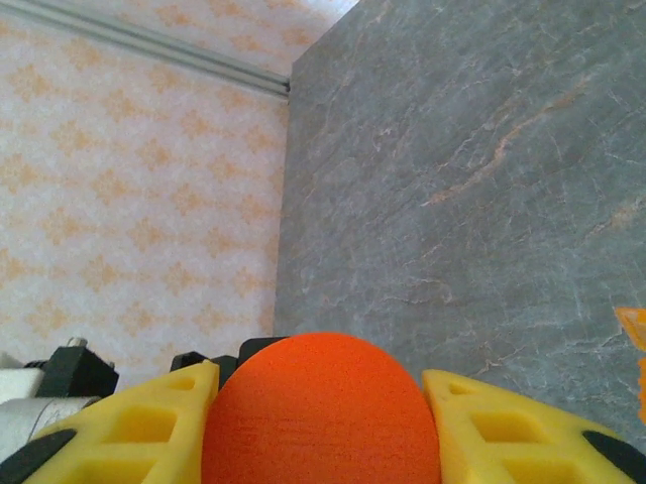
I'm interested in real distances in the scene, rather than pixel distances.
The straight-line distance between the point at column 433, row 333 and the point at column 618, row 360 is 15.8 cm.
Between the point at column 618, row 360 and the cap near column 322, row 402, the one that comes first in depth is the cap near column 322, row 402.
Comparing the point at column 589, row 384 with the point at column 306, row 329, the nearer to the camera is the point at column 589, row 384.
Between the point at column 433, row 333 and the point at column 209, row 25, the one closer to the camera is the point at column 433, row 333.
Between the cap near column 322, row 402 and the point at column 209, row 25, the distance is 72.1 cm.
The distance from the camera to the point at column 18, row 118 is 59.5 cm.
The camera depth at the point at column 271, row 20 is 62.9 cm.
